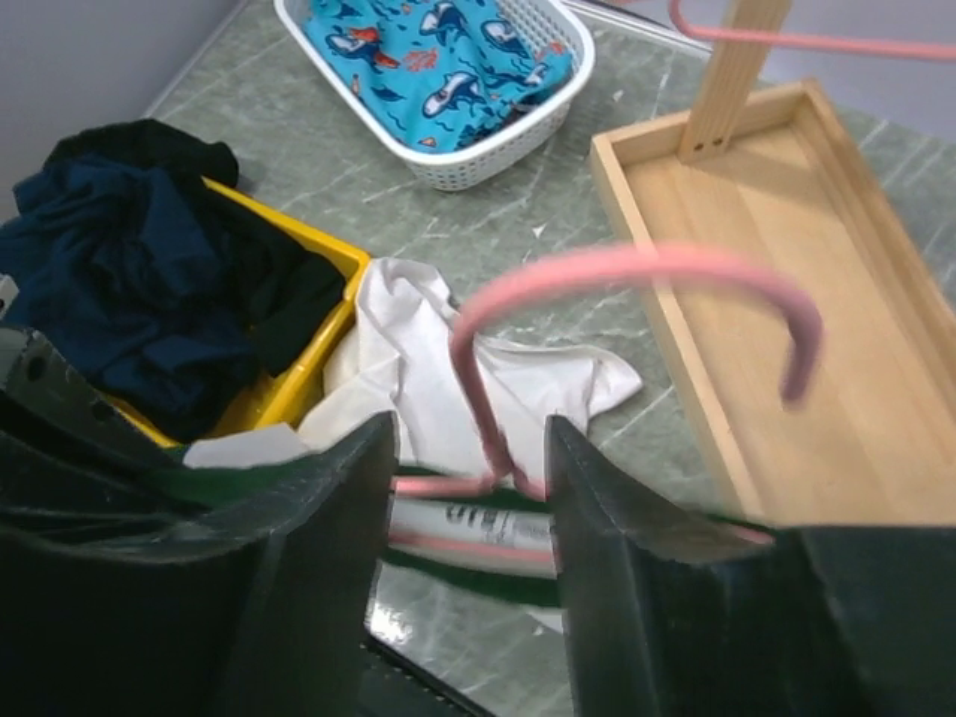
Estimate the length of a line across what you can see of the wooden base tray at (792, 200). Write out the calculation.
Physical span ≈ 24.3 cm
Opposite edges: (671, 370), (927, 269)
Span in pixels = √((927 - 671)² + (370 - 269)²) = 275 px
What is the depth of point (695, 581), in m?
0.04
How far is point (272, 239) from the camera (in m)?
0.56
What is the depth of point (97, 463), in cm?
20.7
